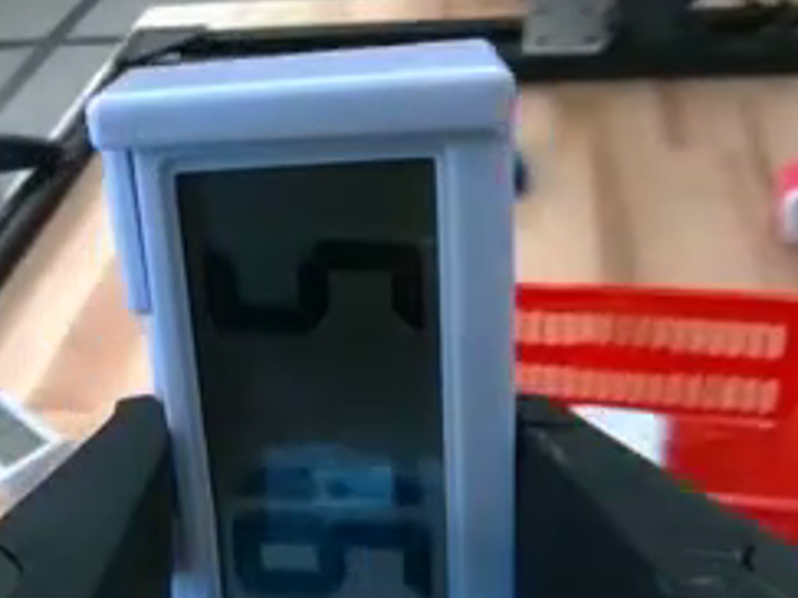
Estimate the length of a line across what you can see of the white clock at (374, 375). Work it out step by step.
Real span ≈ 3.2 cm
Endpoints: (155, 378), (510, 374)
Apparent span = √((510 − 155)² + (378 − 374)²) = 355 px
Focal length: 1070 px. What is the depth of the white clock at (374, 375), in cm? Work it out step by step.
Distance = focal length × real span / apparent span = 1070 × 3.2 / 355 = 9.6 cm
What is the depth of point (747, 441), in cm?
41.5
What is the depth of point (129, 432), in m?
0.094
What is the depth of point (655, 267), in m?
0.525
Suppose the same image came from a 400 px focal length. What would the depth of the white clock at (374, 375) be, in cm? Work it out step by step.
Distance = focal length × real span / apparent span = 400 × 3.2 / 355 = 3.6 cm
